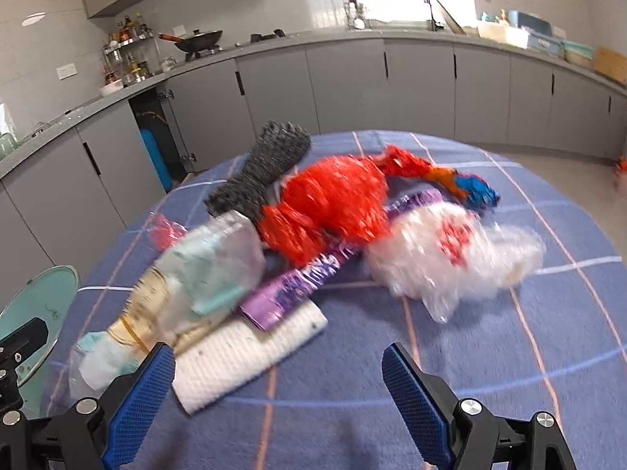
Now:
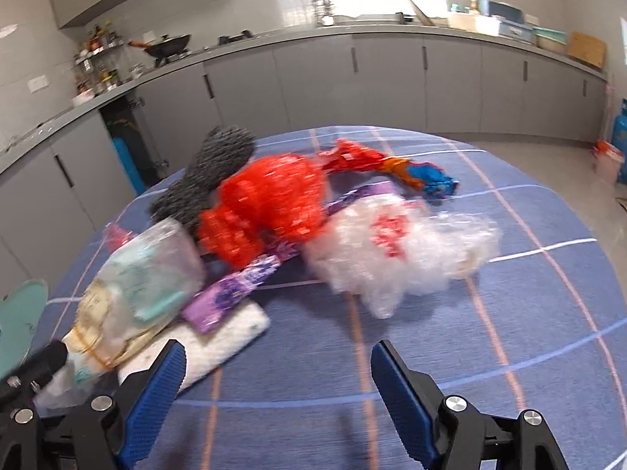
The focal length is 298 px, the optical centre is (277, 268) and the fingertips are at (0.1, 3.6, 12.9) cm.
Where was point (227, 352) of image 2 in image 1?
[286, 350]
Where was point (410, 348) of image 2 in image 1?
[460, 352]
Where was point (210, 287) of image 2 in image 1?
[269, 284]
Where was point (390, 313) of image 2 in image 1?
[445, 318]
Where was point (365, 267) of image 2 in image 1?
[426, 272]
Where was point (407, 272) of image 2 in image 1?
[465, 279]
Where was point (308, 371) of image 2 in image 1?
[365, 371]
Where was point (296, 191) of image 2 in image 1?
[361, 193]
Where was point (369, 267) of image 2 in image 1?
[430, 273]
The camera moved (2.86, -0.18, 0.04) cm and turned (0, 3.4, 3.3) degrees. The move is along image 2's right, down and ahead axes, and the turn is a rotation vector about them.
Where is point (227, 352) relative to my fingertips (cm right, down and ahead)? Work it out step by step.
Same point in image 1: (286, 350)
Lens distortion: small
With the camera's turn undone = (286, 350) rotated by (0, -3.4, -3.3) degrees = (273, 350)
Shift in x = 273 - 227 = 46 px
Pixels from centre = 273 - 277 = -4 px
Depth = (focal length · move right - pixels from centre · move ahead) / shift = (298 · 2.86 - (-4) · 0.04) / 46 = (852.28 - (-0.16)) / 46 = 852.44 / 46 = 18.5 cm
Right of the camera ≈ -3.2 cm
Down from the camera ≈ 5.5 cm
Offset = (right, down, depth) - fingertips = (-3.2, 5.5, 18.5) - (0.1, 3.6, 12.9) = (-3.3, 1.9, 5.6) cm
Is that point where the fingertips would close? no
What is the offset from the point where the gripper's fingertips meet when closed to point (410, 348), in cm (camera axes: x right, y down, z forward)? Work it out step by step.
Same point in image 1: (460, 352)
Lens distortion: too large to triangulate
Depth ≈ 16.3 cm
Right of the camera ≈ 8.1 cm
Down from the camera ≈ 4.9 cm
Offset = (right, down, depth) - fingertips = (8.1, 4.9, 16.3) - (0.1, 3.6, 12.9) = (8.0, 1.3, 3.4) cm
Is that point where the fingertips would close? no
